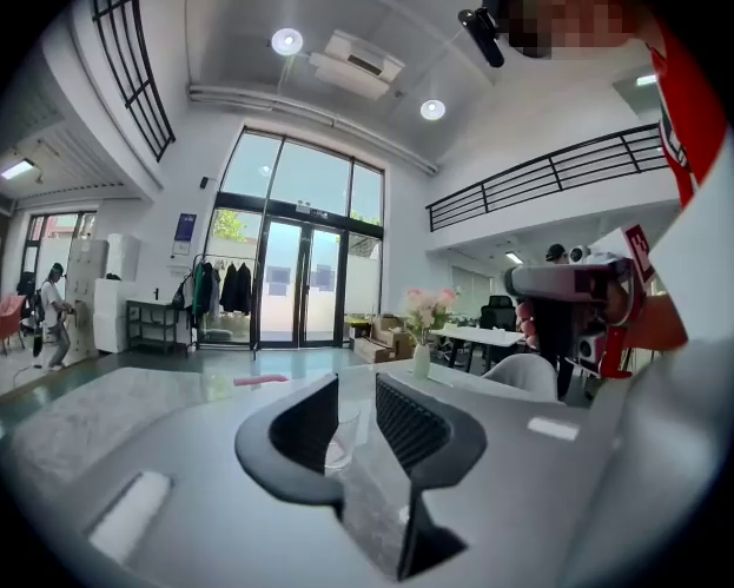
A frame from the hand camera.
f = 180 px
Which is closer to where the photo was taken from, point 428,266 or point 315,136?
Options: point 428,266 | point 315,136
point 315,136
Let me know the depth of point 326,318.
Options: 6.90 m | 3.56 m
3.56 m
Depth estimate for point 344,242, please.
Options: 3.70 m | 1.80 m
3.70 m
